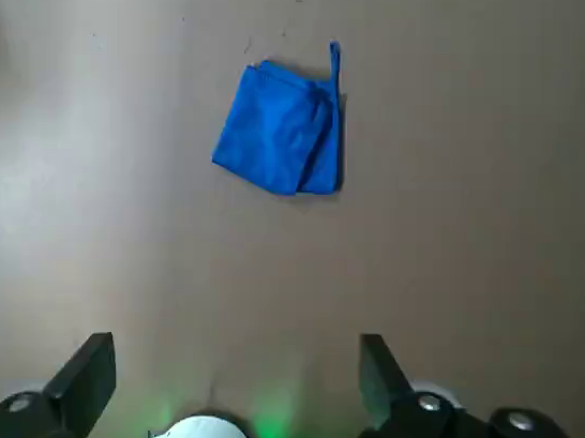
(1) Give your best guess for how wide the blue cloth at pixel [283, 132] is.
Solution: About 149 millimeters, judging by the image.
